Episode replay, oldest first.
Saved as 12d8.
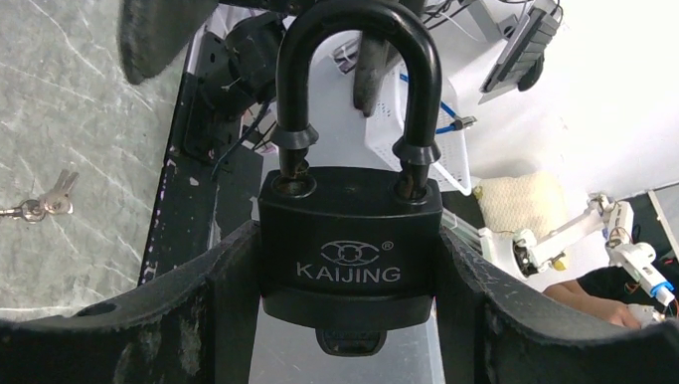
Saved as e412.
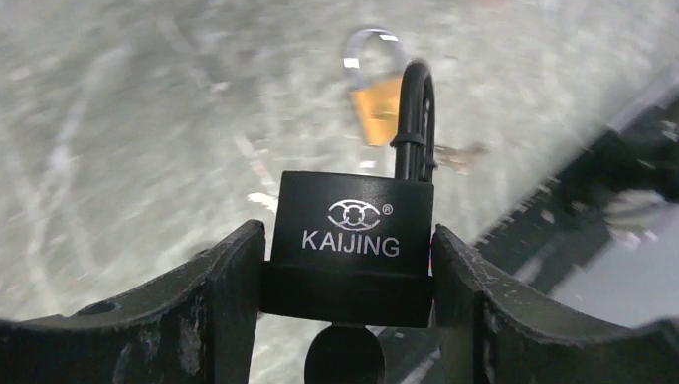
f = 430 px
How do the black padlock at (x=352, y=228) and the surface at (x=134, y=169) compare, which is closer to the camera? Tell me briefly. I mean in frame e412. Should be the black padlock at (x=352, y=228).
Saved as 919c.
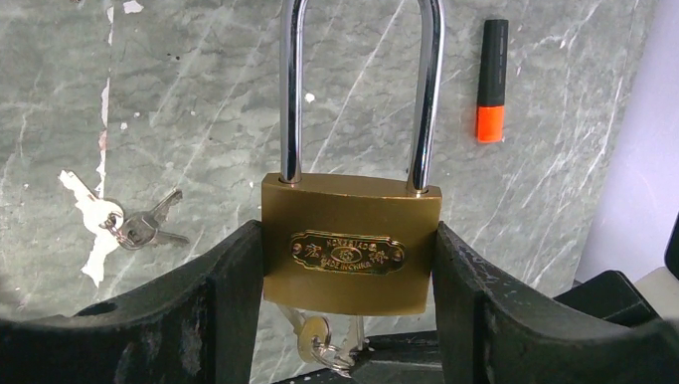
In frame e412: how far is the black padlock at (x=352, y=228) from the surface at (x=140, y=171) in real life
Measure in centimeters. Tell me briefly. Close to 25 cm.
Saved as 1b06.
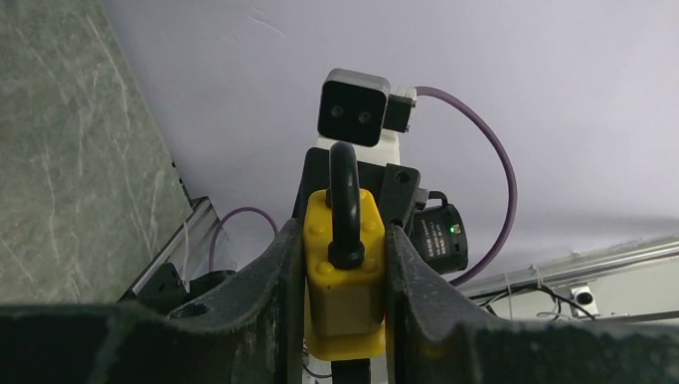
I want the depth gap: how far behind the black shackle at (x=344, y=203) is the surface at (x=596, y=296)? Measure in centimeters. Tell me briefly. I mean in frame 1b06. 78 cm more distance.
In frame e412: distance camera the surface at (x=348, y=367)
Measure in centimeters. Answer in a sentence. That's 14 cm.
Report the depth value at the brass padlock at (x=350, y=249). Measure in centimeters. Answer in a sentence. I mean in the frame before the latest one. It's about 14 cm away.
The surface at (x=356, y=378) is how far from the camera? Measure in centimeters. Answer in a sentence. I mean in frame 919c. That's 17 cm.
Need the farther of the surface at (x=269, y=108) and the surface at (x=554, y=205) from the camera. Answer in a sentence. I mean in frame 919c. It would be the surface at (x=554, y=205).
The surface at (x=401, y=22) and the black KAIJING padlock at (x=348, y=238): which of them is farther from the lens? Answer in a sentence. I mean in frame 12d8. The black KAIJING padlock at (x=348, y=238) is more distant.
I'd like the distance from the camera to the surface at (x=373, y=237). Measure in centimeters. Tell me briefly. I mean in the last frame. Depth: 13 cm.
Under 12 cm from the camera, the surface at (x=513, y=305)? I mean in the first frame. yes
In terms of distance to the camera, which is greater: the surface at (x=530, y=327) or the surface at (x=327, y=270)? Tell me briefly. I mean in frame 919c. Probably the surface at (x=327, y=270).
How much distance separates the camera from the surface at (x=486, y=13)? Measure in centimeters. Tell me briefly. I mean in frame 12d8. Close to 79 cm.
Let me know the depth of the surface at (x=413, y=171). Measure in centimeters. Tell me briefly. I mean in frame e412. 15 cm, roughly.
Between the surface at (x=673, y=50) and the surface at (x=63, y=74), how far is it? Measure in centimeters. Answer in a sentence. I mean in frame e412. It's about 70 cm.
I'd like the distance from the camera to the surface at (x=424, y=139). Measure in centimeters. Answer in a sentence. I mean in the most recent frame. The camera is 71 cm from the surface at (x=424, y=139).
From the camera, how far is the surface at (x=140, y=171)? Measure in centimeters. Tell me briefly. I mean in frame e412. Somewhere near 33 cm.
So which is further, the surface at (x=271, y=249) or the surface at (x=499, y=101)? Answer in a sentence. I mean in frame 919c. That's the surface at (x=499, y=101).
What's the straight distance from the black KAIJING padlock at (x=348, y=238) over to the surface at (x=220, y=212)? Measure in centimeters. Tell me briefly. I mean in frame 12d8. Roughly 41 cm in a straight line.
